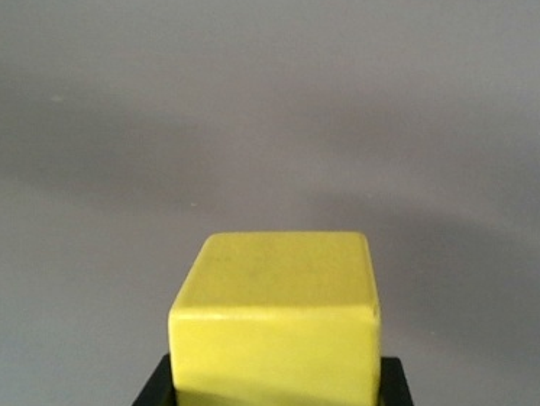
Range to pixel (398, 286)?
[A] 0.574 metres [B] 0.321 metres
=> B
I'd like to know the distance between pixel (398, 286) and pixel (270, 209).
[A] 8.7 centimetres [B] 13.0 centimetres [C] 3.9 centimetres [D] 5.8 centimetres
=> A
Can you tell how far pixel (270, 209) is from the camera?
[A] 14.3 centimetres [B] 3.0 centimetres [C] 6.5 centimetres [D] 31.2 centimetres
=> D
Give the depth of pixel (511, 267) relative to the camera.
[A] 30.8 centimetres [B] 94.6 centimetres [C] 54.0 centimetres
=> A
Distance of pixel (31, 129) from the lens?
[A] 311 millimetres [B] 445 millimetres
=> A
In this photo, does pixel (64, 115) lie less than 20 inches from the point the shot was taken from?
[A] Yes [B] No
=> A
